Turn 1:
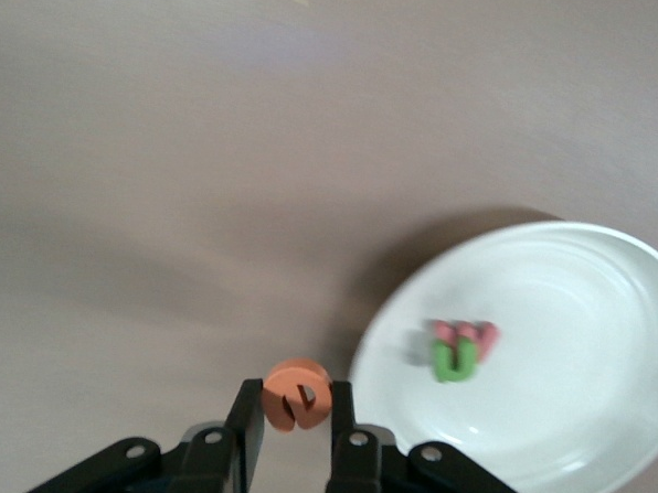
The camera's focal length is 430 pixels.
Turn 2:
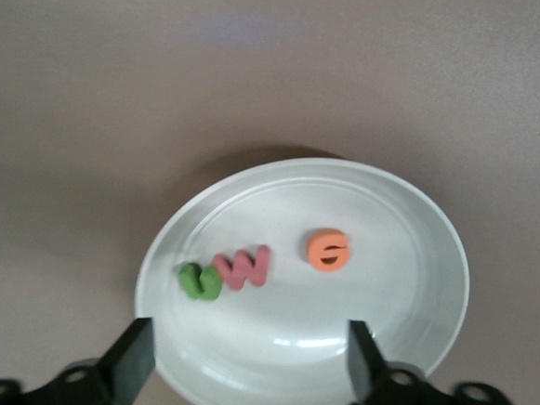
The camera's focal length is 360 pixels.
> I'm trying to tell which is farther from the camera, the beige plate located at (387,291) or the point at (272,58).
beige plate located at (387,291)
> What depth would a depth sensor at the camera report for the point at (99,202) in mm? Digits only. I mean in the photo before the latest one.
213
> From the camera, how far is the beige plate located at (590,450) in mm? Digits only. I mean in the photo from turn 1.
269
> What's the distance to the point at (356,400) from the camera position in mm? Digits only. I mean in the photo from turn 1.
235
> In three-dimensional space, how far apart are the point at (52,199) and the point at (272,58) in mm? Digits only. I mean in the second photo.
148
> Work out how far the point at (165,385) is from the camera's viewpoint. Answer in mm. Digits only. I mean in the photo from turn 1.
248
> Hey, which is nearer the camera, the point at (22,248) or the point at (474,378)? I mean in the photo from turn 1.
point at (22,248)
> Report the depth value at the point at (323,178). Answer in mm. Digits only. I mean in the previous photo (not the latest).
217
